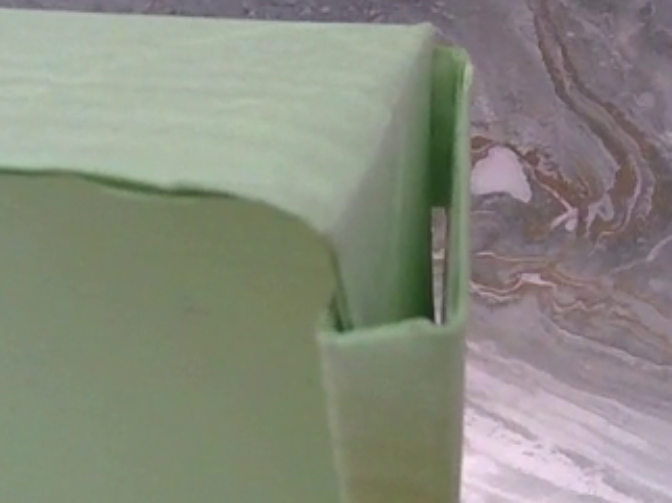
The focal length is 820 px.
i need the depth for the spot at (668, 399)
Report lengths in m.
The spot at (668, 399) lies at roughly 0.251 metres from the camera.

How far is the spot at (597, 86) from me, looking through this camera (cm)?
The spot at (597, 86) sits 26.7 centimetres from the camera.

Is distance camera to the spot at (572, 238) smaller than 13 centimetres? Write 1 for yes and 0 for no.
0

